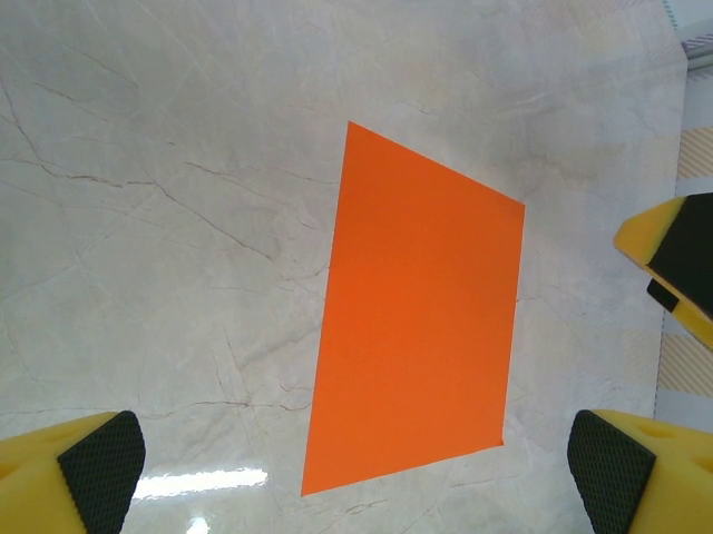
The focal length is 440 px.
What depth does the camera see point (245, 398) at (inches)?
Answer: Estimated at 7.8 inches.
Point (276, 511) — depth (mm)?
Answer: Somewhere near 210 millimetres.
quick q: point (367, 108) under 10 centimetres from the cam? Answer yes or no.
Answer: no
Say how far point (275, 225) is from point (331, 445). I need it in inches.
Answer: 4.7 inches or so.
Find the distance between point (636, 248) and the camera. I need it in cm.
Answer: 21.1 centimetres, roughly.
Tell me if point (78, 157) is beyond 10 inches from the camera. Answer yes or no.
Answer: no
